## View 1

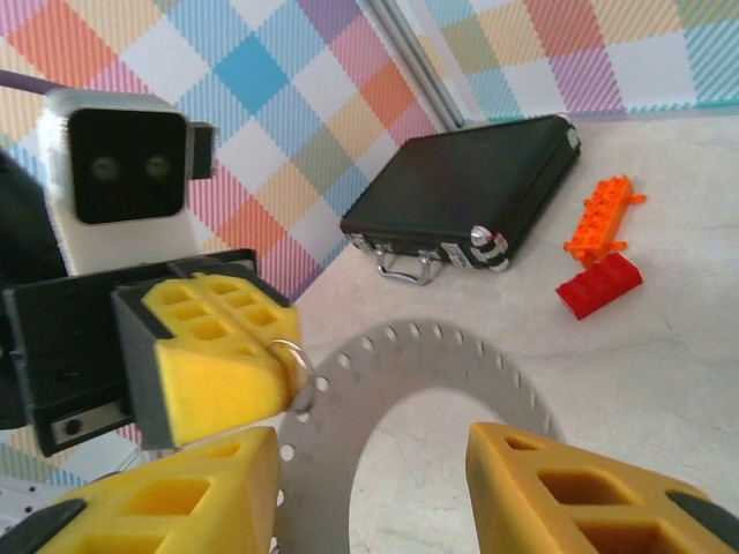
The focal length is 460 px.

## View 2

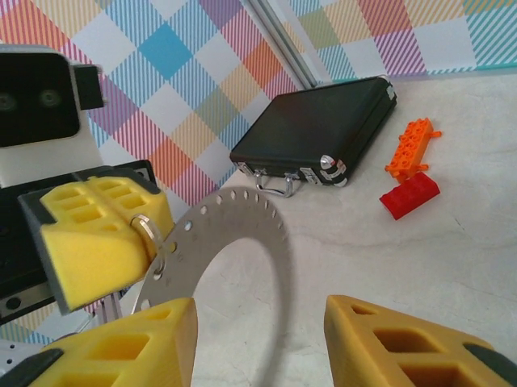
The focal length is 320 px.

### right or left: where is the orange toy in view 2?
Right

